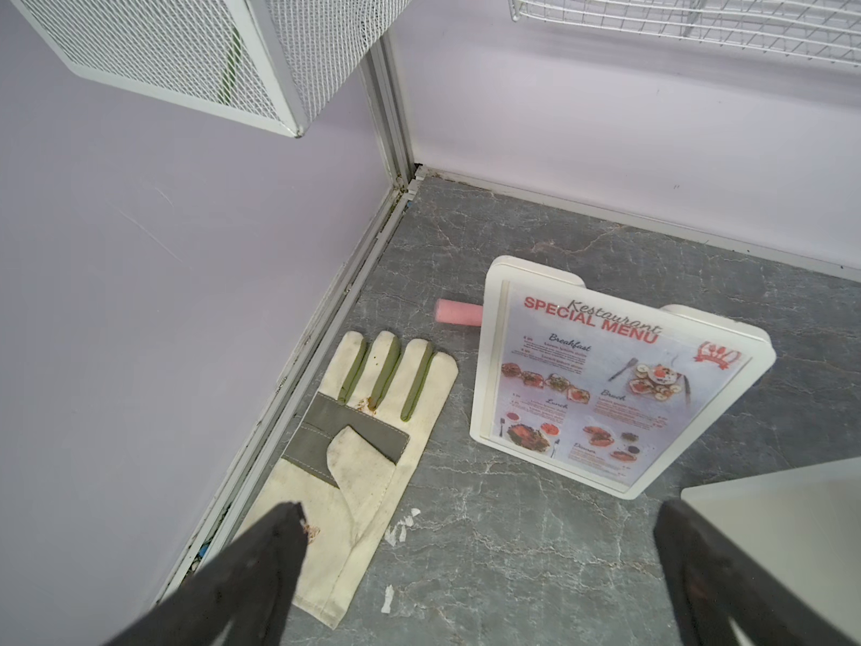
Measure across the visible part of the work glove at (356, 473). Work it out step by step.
Actual size ~ 13.2 cm
Opposite edges: (291, 441), (401, 495)
Size in pixels = sqrt((401 - 291)**2 + (495 - 441)**2) = 123 px
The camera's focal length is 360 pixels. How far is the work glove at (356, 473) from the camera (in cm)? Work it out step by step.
Distance from the camera = focal length * actual size / size in pixels = 360 * 13.2 / 123 = 38.6 cm
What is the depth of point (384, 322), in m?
0.456
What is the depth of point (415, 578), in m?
0.334
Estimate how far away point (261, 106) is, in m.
0.182
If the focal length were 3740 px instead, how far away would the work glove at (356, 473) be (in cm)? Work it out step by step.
Distance from the camera = focal length * actual size / size in pixels = 3740 * 13.2 / 123 = 401.4 cm
